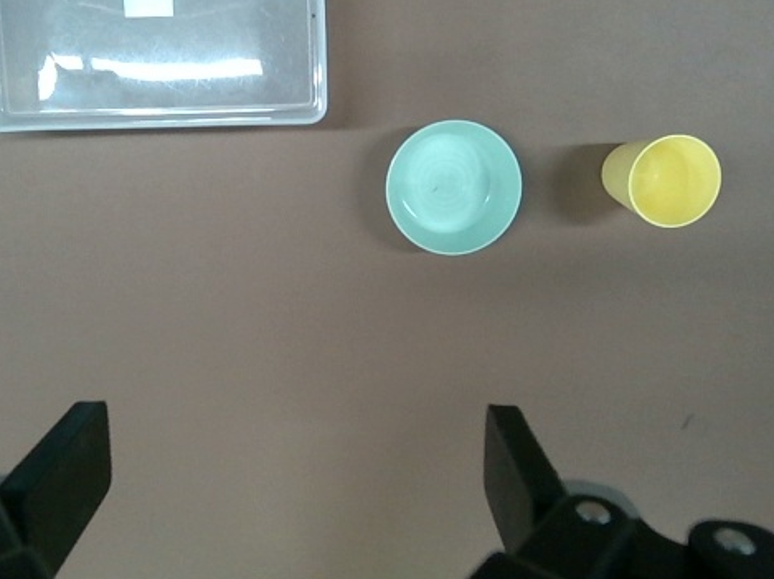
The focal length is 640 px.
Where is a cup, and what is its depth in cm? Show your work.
Position in the image: (664, 178)
Opposite edges: (661, 137), (661, 226)
Span in the image = 226 - 137 = 89 px
True span ≈ 7.5 cm
Depth = focal length · true span / span in the image = 640 · 7.5 / 89 = 53.9 cm
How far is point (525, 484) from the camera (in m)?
0.116
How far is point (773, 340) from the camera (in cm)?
62.7
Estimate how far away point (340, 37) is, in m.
0.589
